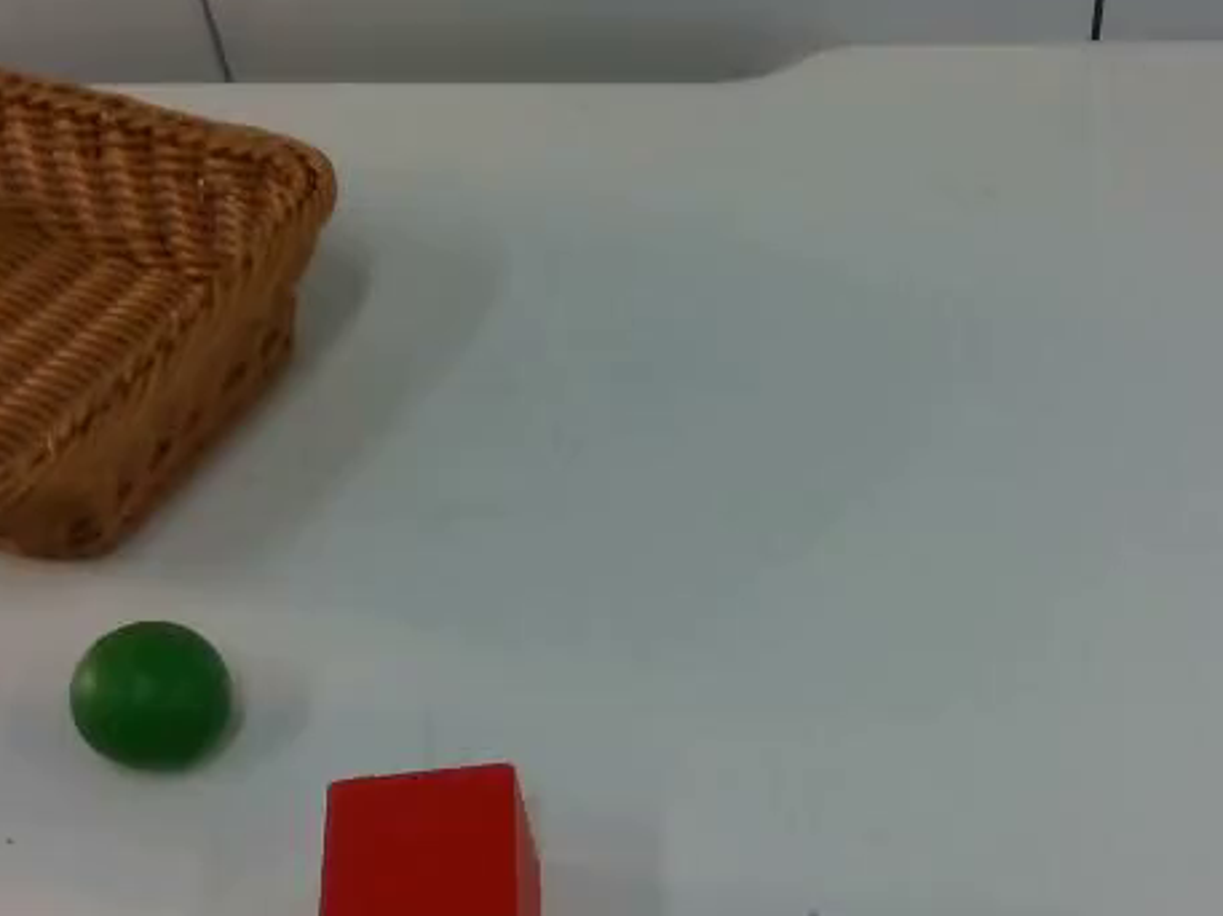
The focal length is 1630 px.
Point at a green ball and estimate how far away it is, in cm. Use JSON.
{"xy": [151, 692], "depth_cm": 47.0}
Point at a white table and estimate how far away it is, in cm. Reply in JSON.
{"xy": [1066, 510], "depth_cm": 54.9}
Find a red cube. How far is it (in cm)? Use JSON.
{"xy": [429, 893], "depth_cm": 40.5}
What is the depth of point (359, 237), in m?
0.665
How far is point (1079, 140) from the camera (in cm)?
68.3
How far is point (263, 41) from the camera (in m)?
0.763
